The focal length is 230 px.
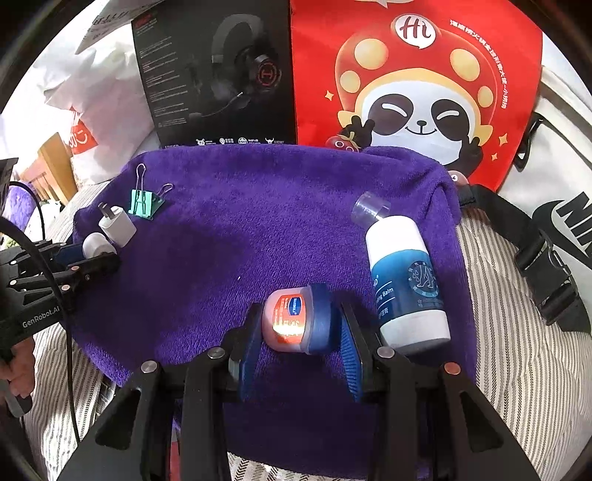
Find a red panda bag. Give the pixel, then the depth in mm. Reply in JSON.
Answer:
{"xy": [414, 81], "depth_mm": 126}

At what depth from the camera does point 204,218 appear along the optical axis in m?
0.179

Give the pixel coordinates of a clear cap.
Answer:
[370,209]

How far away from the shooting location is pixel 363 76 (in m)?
0.138

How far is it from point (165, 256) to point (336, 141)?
0.177 meters

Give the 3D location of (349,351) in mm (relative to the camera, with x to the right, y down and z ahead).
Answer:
(20, 41, 86)

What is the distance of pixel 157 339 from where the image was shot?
0.116 metres

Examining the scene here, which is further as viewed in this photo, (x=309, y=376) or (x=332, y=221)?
(x=332, y=221)

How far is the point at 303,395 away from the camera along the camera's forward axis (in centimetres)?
9.8

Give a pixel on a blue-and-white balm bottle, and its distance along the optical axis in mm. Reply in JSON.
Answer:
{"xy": [405, 281], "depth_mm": 99}

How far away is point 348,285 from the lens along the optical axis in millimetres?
136

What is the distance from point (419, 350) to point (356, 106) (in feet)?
0.599

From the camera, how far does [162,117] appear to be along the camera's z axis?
0.222 meters

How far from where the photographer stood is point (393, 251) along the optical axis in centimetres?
11.2

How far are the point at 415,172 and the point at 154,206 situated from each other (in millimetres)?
236

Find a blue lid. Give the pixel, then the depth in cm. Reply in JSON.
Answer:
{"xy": [321, 319], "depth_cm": 9.8}

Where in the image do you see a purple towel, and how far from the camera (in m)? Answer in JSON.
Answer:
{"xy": [241, 229], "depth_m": 0.168}

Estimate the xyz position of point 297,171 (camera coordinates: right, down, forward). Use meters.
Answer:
(-0.003, -0.069, 0.189)

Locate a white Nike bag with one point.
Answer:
(562, 207)

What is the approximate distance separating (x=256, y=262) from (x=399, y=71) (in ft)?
0.607

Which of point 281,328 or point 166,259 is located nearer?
point 281,328

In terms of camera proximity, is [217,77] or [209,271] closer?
[209,271]

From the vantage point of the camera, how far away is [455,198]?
0.491 feet
